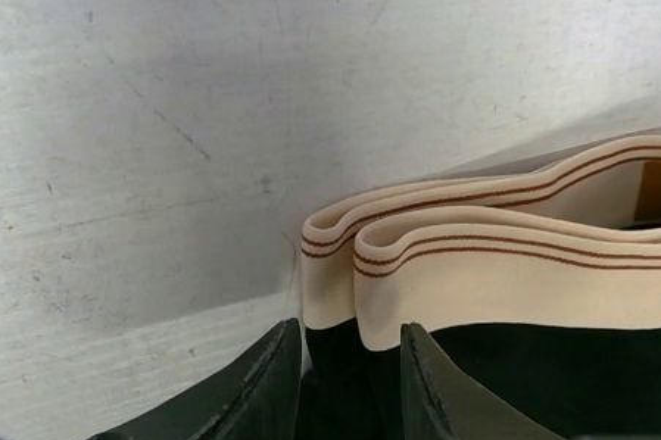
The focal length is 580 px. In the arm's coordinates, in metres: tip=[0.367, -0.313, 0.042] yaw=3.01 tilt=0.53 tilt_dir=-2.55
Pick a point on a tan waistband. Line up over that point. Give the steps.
Tan waistband: at (541, 246)
Going straight down, the gripper lands at: (330, 296)
Error right in the picture ≈ 0.056 m
Error up in the picture ≈ 0.013 m
Picture right, in the arm's axes = (cos(yaw), sin(yaw)) = (cos(3.01), sin(3.01)) = (-0.991, 0.131)
Picture up, in the arm's axes = (-sin(yaw), cos(yaw)) = (-0.131, -0.991)
Move = error right * picture right + error up * picture up = 0.056 * (-0.991, 0.131) + 0.013 * (-0.131, -0.991) = (-0.057, -0.006) m
Target = tip + move = (0.367, -0.313) + (-0.057, -0.006) = (0.310, -0.319) m
Length of the move = sqrt((-0.057)^2 + (-0.006)^2) = 0.057 m
Lined up before the move (within 0.02 m)? 0.057 >= 0.02, so no
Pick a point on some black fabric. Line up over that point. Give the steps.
Black fabric: at (583, 381)
Going straight down, the gripper lands at: (330, 296)
Error right in the picture ≈ 0.096 m
Error up in the picture ≈ -0.059 m
Picture right, in the arm's axes = (cos(yaw), sin(yaw)) = (cos(3.01), sin(3.01)) = (-0.991, 0.131)
Picture up, in the arm's axes = (-sin(yaw), cos(yaw)) = (-0.131, -0.991)
Move = error right * picture right + error up * picture up = 0.096 * (-0.991, 0.131) + (-0.059) * (-0.131, -0.991) = (-0.087, 0.071) m
Target = tip + move = (0.367, -0.313) + (-0.087, 0.071) = (0.280, -0.242) m
Length of the move = sqrt((-0.087)^2 + 0.071^2) = 0.112 m
Lined up before the move (within 0.02 m)? 0.112 >= 0.02, so no
